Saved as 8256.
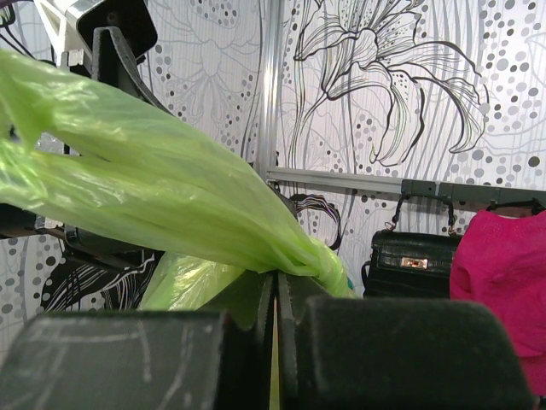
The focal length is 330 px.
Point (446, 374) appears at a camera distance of 30 millimetres.
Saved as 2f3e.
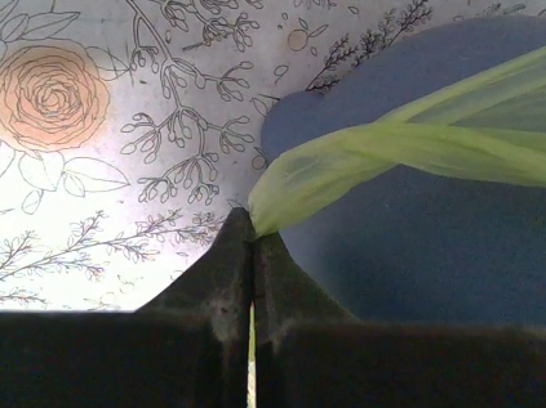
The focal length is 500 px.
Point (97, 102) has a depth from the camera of 175 millimetres.
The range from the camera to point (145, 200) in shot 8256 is 95 millimetres.
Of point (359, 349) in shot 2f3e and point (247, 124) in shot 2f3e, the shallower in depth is point (359, 349) in shot 2f3e.
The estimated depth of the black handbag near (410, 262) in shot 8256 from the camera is 586 millimetres.
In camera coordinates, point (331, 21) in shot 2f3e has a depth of 203 millimetres.
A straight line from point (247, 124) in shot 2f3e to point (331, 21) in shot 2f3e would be 55 millimetres long.
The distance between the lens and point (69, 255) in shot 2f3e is 201 millimetres.
